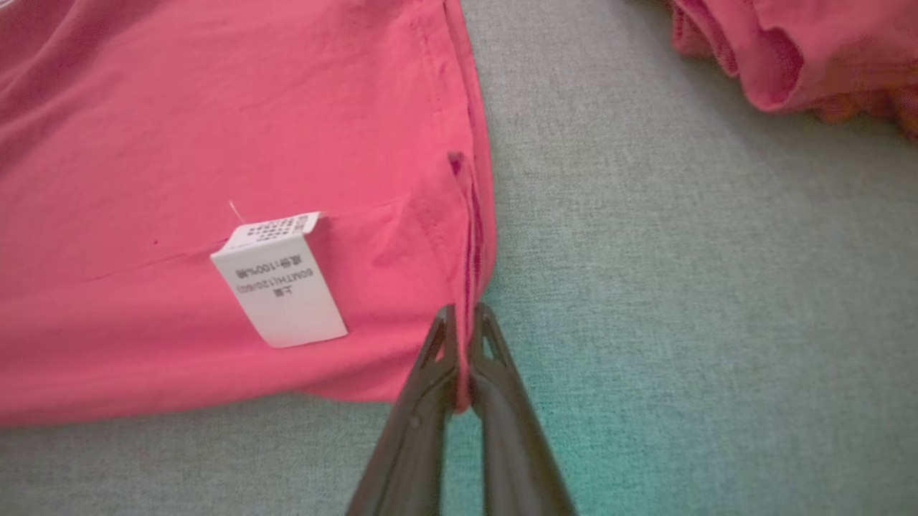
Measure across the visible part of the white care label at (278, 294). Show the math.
Physical span ≈ 4.0 cm
Edge pixels: (263, 222), (290, 346)
Apparent span = √((290 − 263)² + (346 − 222)²) = 127 px
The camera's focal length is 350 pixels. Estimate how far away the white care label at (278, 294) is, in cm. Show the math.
Depth = focal length × physical span ÷ apparent span = 350 × 4.0 ÷ 127 = 11.0 cm
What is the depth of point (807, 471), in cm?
10.4
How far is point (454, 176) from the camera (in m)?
0.12
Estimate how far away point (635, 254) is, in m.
0.13
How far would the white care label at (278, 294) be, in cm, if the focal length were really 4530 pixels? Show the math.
Depth = focal length × physical span ÷ apparent span = 4530 × 4.0 ÷ 127 = 142.7 cm
